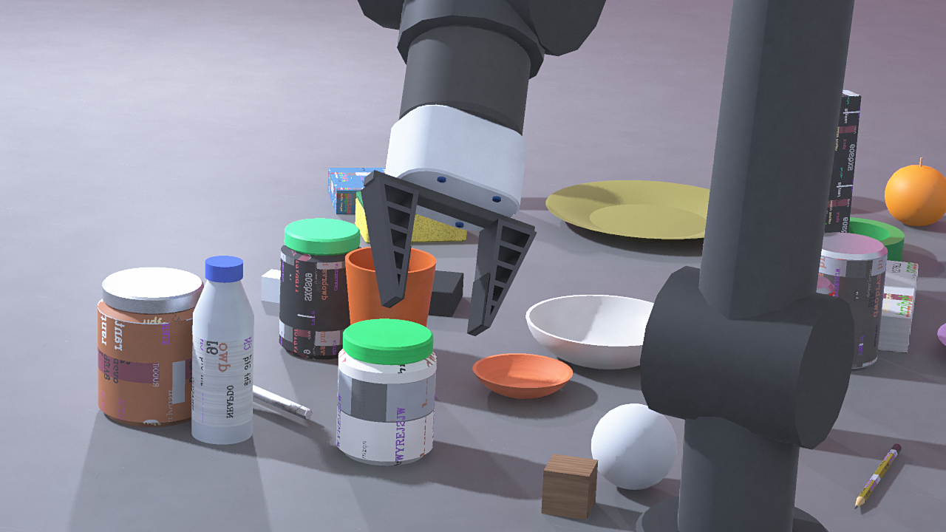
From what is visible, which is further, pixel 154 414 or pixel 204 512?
pixel 154 414

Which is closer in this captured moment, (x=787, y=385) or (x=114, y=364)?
(x=787, y=385)

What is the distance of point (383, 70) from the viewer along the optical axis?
10.634 ft

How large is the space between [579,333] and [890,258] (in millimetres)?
427

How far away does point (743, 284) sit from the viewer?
5.463 feet

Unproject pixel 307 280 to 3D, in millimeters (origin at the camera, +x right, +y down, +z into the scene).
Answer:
(-144, 13, 2131)

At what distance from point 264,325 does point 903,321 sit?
583 millimetres

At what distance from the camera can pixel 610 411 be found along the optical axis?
189.7 centimetres

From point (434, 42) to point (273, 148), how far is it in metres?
1.513

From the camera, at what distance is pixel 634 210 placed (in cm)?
264.1

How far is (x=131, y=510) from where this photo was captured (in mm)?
1824

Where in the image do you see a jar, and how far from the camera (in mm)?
(315, 287), 2132 mm

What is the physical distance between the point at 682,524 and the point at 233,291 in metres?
0.422

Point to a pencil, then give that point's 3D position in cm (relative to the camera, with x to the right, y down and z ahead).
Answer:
(878, 475), at (32.1, 16.6, 193.6)

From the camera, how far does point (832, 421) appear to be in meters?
1.719

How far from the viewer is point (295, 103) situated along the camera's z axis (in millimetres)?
3046

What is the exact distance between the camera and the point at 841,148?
2.313 meters

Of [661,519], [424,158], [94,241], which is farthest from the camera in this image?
[94,241]

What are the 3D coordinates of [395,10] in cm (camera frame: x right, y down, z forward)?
(-4.4, -14.5, 139.4)
